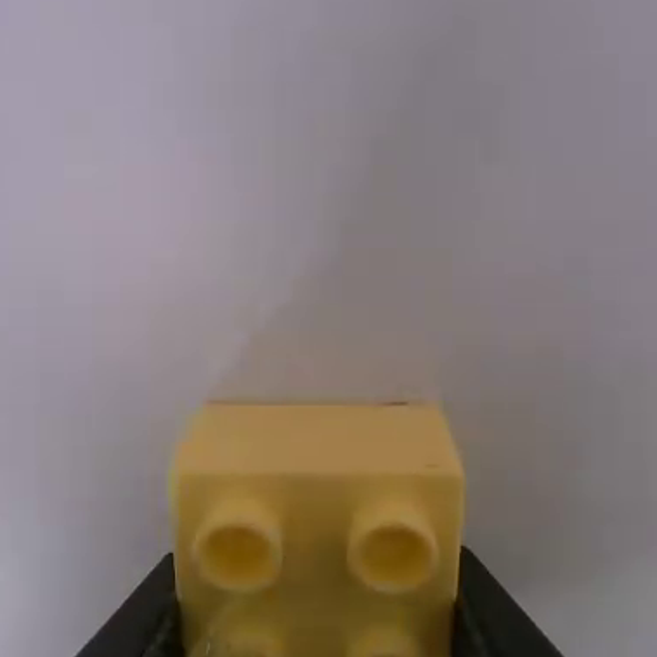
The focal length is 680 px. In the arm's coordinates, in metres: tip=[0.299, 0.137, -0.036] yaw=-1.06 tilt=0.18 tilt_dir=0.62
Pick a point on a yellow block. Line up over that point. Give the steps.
Yellow block: at (318, 611)
Going straight down, the gripper lands at: (320, 588)
Offset right in the image ≈ 0.000 m
Offset up in the image ≈ 0.008 m, after correcting for the viewing angle (in raw pixels, the point is below the landing spot)
Image right, in the arm's axes = (cos(yaw), sin(yaw)) = (cos(-1.06), sin(-1.06)) = (0.489, -0.872)
Image up, in the arm's axes = (-sin(yaw), cos(yaw)) = (0.872, 0.489)
Move = offset right × image right + offset up × image up = 0.000 × (0.489, -0.872) + 0.008 × (0.872, 0.489) = (0.007, 0.004) m
Goal = tip + move = (0.299, 0.137) + (0.007, 0.004) = (0.306, 0.141) m
Distance to move = √(0.007² + 0.004²) = 0.008 m
Lined up before moving (within 0.02 m)? 0.008 < 0.02, so yes
